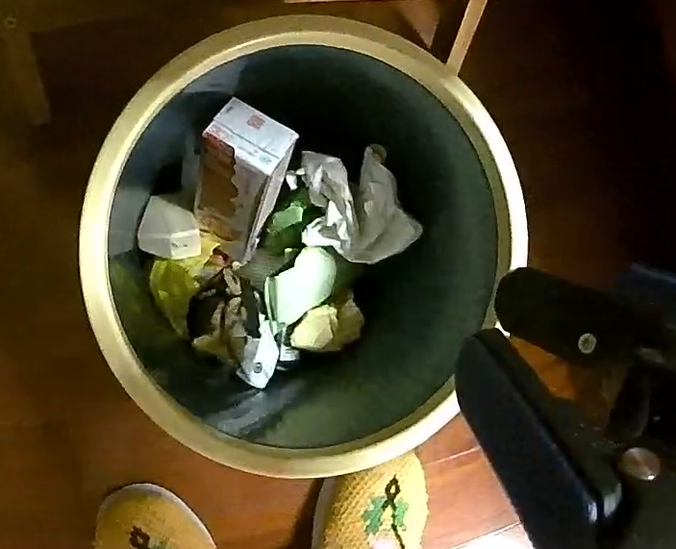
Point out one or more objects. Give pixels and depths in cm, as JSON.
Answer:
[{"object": "crumpled white bag", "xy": [370, 205], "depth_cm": 40.8}]

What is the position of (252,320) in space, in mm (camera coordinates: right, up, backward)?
(-57, -32, -401)

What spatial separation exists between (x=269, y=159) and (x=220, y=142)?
31mm

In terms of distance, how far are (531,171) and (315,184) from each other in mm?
313

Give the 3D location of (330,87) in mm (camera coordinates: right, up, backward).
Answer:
(-3, 112, -348)

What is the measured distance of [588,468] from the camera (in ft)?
0.259

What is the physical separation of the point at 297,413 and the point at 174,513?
21.1 cm

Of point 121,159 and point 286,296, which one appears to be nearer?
point 121,159

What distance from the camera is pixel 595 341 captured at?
13.3cm

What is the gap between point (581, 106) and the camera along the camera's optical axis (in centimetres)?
63.3

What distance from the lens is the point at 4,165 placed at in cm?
45.4

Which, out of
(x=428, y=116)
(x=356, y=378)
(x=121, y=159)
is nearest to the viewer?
(x=121, y=159)

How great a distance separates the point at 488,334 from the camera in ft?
0.371

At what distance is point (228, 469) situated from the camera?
0.535 meters

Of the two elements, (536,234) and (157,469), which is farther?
(536,234)

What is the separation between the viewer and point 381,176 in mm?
401

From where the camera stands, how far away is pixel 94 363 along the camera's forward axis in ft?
1.612

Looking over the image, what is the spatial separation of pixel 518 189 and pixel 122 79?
1.160ft
